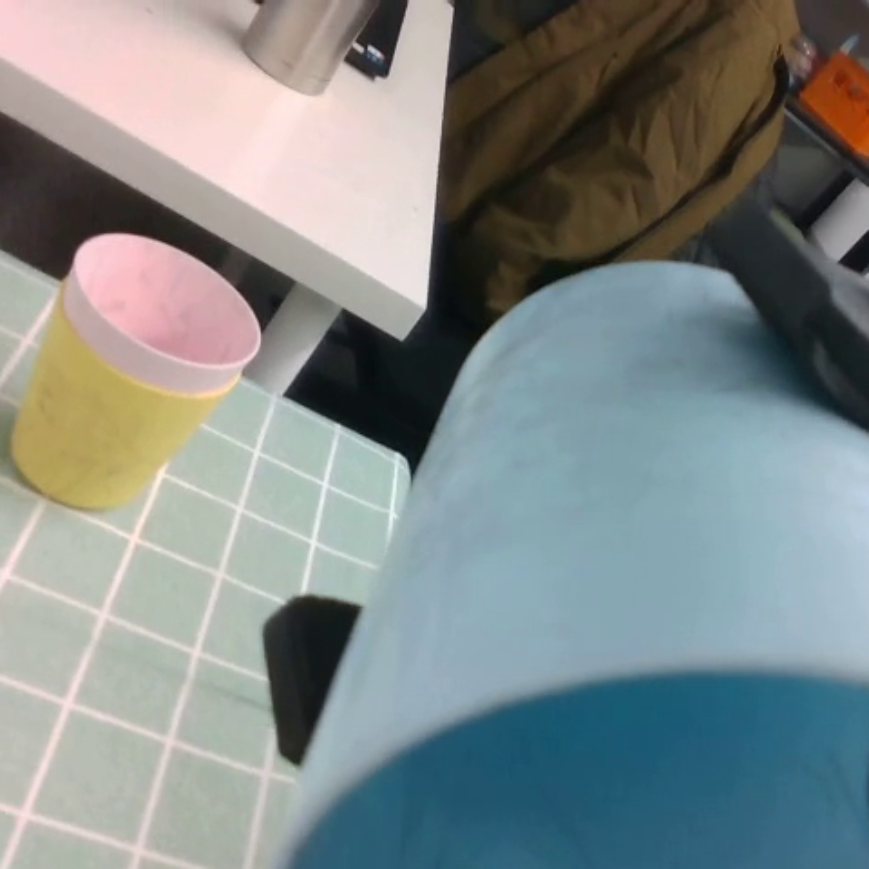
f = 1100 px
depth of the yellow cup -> Around 41.9 cm.
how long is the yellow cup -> Estimated 11.7 cm.
